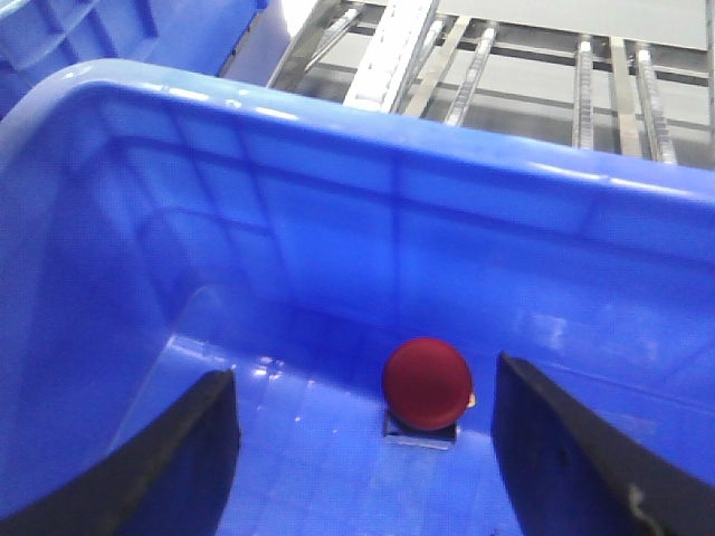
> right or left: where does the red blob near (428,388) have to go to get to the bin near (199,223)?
left
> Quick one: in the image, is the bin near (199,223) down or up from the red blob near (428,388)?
up
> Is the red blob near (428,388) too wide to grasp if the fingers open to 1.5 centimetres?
yes
